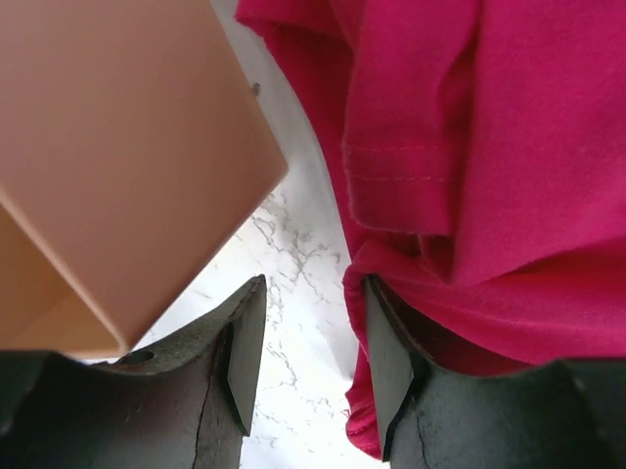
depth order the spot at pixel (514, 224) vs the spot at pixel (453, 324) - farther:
The spot at pixel (453, 324).
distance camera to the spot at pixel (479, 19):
8.4 cm.
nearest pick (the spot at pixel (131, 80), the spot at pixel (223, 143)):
The spot at pixel (131, 80).
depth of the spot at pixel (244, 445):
10.3 cm.
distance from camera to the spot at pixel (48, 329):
10.2 cm.
